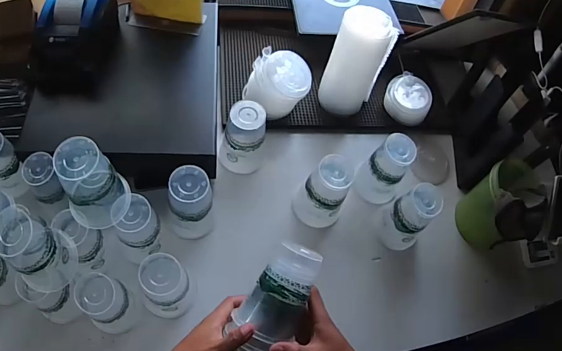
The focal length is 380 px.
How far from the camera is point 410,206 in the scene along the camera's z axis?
56.8 cm

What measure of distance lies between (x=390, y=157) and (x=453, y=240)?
22.3cm

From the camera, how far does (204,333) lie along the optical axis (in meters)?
0.435

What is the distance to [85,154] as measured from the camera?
385mm

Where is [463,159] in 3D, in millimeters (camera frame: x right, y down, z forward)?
(389, -28, 742)

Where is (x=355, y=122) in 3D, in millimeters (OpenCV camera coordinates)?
(156, -109, 776)

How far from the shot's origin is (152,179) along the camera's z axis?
1.987ft

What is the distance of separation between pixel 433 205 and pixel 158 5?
0.604 meters

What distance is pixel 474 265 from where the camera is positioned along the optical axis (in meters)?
0.652

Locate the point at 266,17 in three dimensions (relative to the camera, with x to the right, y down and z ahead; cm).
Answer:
(-2.9, -36.3, 82.3)

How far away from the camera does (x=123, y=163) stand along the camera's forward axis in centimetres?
60.1

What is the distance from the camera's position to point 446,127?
0.795 m

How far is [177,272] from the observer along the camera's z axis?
454 mm

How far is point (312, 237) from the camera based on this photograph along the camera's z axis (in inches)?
24.93
